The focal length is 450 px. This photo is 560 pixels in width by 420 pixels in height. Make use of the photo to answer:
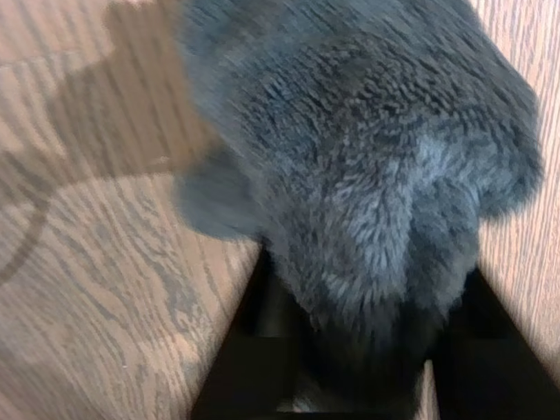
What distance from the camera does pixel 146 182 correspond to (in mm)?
231

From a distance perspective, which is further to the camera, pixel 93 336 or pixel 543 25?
pixel 93 336

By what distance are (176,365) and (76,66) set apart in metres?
0.201

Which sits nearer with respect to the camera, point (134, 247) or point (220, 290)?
point (134, 247)

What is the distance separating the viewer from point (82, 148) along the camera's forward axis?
216 mm

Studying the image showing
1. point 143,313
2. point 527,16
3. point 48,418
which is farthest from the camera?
point 48,418

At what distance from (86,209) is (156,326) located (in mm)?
93

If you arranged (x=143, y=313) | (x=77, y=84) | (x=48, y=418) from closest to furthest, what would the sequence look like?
(x=77, y=84)
(x=143, y=313)
(x=48, y=418)

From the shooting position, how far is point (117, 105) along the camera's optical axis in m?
0.208

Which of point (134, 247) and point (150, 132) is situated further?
point (134, 247)

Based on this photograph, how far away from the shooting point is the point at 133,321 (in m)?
0.280

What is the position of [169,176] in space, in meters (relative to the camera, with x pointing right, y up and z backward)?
(-0.056, 0.017, -0.231)

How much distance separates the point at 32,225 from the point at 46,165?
36 mm

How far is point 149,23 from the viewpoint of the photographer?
192 mm

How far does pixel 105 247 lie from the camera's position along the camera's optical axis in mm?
248

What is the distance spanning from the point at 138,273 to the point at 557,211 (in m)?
0.292

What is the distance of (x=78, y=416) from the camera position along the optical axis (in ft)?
1.046

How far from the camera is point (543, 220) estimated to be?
0.311 m

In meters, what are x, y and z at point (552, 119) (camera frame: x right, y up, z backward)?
(0.171, 0.057, -0.263)

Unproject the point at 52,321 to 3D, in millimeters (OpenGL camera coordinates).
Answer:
(-132, -65, -268)

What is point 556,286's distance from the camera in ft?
1.182

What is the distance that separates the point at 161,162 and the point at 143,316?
0.351ft

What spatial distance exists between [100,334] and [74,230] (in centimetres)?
7.8
